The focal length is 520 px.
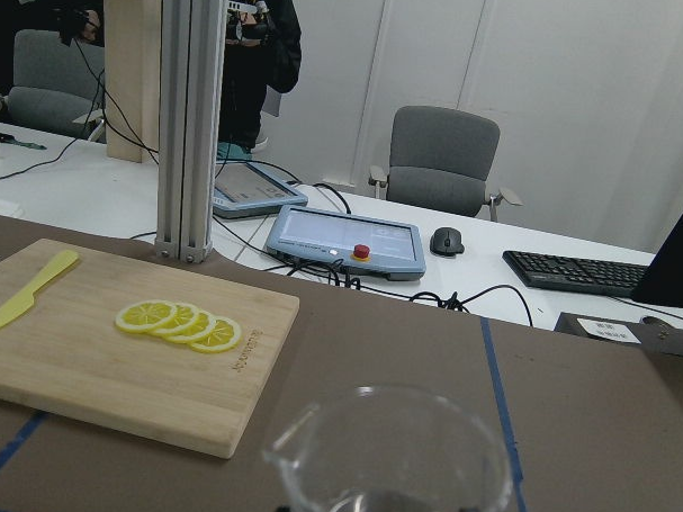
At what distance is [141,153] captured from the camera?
129.4 centimetres

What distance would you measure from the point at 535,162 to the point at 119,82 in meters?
1.924

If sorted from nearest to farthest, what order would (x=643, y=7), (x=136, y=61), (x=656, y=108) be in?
1. (x=136, y=61)
2. (x=643, y=7)
3. (x=656, y=108)

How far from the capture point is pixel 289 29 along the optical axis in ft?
5.080

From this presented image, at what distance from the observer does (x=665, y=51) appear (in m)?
2.233

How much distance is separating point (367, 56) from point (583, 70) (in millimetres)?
958

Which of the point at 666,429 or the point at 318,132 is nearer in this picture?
the point at 666,429

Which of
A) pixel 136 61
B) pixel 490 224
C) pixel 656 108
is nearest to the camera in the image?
pixel 136 61

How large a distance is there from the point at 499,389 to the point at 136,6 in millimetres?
1110

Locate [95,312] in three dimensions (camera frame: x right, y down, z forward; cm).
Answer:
(-24.8, 5.7, 52.2)

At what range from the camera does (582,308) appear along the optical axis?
0.983 m

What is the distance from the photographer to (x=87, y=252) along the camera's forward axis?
2.038ft

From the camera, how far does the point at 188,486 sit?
15.12 inches

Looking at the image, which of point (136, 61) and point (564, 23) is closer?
point (136, 61)

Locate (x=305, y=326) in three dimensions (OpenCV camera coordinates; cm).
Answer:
(-4.1, 8.1, 59.4)

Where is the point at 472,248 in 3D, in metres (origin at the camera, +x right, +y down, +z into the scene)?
(0.290, -0.018, 1.160)

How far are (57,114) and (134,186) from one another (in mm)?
1399

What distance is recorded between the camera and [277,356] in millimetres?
530

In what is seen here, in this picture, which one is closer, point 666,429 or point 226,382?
point 226,382

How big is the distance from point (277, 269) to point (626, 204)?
7.012 feet

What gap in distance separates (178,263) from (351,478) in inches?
14.62

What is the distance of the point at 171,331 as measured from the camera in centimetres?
50.3

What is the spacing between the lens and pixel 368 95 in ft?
7.919
